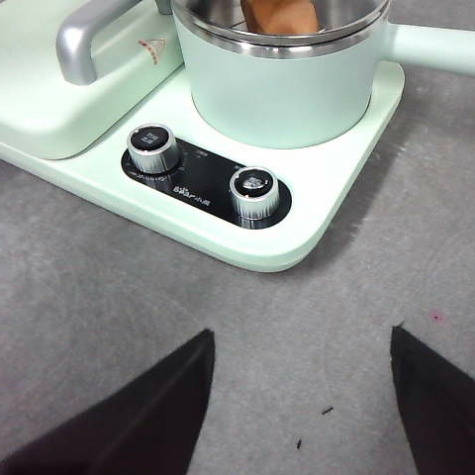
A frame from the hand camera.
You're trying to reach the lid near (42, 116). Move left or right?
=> Left.
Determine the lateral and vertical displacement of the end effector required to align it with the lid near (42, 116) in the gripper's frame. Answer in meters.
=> Left by 0.182 meters, up by 0.037 meters.
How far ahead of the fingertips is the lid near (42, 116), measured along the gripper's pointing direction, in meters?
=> Around 0.219 meters.
